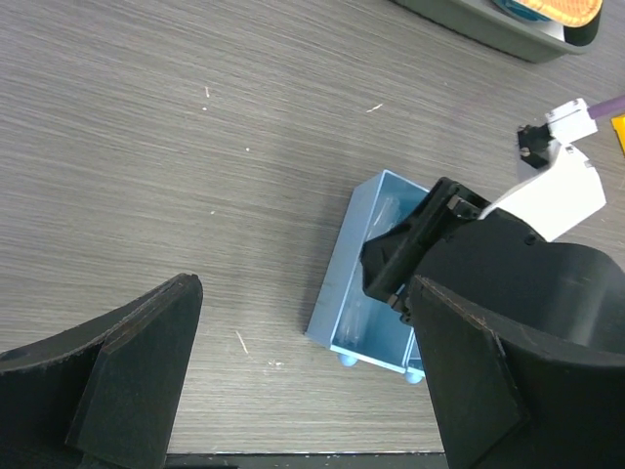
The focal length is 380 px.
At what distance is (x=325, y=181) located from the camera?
1.332ft

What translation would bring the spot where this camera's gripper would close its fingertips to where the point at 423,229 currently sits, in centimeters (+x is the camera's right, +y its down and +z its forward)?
(7.5, -2.3, 10.2)

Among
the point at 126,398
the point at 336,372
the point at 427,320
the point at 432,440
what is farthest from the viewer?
the point at 432,440

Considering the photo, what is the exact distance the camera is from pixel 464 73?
0.489 meters

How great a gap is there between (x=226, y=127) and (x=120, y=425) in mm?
328

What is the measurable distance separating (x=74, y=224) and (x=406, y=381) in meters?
0.361

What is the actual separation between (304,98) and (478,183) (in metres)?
0.242

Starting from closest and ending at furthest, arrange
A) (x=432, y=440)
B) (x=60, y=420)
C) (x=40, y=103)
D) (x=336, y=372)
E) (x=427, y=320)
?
1. (x=60, y=420)
2. (x=427, y=320)
3. (x=40, y=103)
4. (x=336, y=372)
5. (x=432, y=440)

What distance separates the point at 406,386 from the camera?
16.40 inches

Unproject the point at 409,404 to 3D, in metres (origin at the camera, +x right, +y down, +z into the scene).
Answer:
(0.105, 0.183, 0.416)

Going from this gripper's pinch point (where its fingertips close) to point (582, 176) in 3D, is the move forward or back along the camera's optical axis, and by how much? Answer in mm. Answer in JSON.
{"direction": "forward", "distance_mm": 75}

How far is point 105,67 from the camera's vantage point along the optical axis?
341 millimetres

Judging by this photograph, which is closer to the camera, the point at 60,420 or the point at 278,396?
the point at 60,420

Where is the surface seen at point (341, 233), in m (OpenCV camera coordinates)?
(0.029, -0.004, 0.398)

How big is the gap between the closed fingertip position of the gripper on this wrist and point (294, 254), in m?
0.238

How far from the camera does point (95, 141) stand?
0.333 meters

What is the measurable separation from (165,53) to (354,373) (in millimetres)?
367

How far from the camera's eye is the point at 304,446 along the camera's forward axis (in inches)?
14.62

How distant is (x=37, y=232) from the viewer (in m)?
0.311

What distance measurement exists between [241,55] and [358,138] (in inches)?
5.88

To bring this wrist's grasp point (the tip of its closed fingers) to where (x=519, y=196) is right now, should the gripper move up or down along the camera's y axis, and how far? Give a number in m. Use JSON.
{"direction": "up", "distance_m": 0.042}

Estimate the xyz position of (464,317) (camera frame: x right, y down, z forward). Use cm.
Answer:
(3.9, 2.1, 9.9)

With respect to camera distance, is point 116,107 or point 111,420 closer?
point 111,420

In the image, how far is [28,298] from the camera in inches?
12.00

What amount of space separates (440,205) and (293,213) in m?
0.177

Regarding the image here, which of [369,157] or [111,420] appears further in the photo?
[369,157]

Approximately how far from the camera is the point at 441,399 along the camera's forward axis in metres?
0.114
